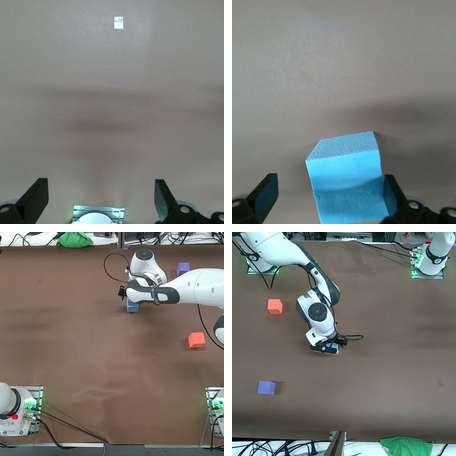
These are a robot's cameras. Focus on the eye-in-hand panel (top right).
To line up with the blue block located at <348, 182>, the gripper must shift right.
